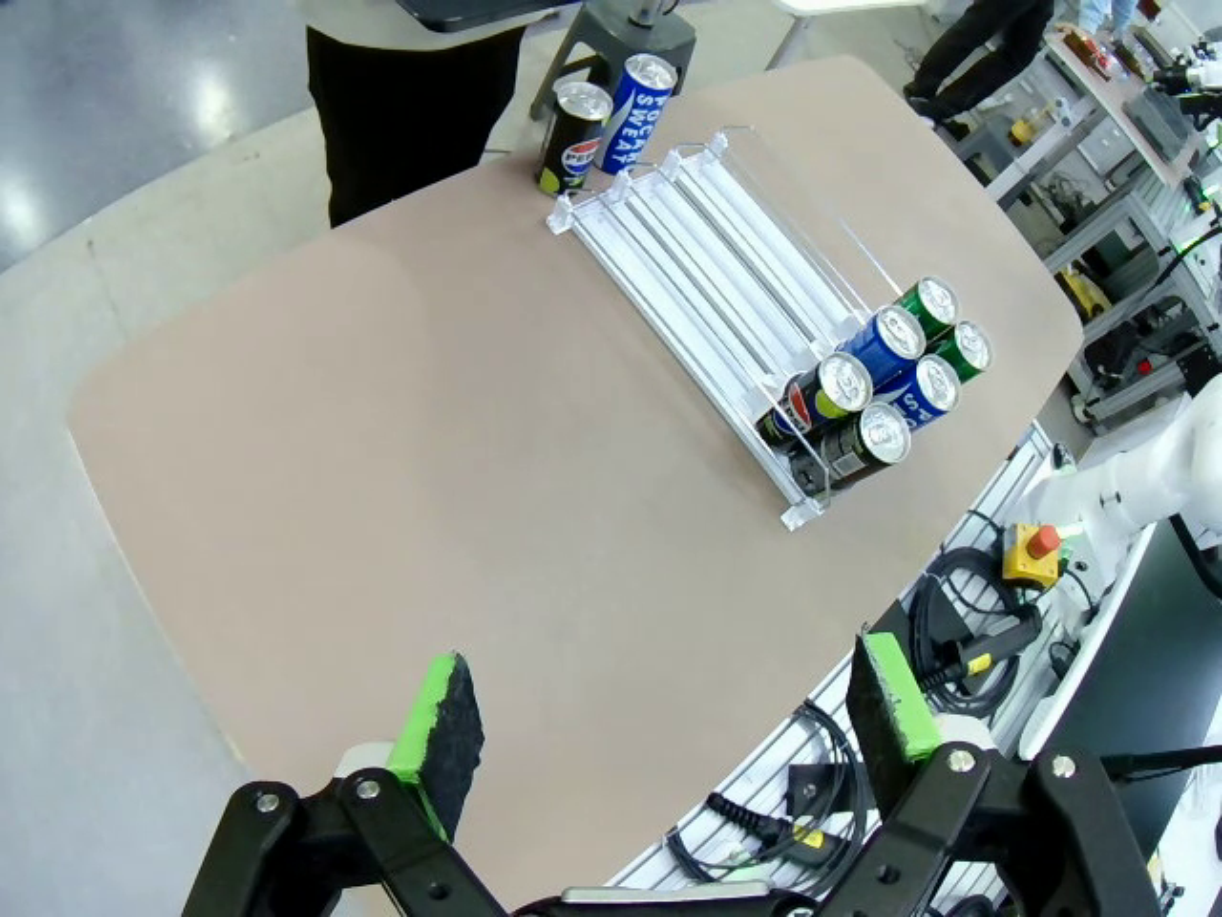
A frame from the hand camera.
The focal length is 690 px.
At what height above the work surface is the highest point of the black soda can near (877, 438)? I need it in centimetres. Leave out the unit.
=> 12.7
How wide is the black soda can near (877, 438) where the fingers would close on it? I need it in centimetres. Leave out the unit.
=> 4.7
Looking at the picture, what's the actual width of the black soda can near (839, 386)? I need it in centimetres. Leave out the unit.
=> 4.6
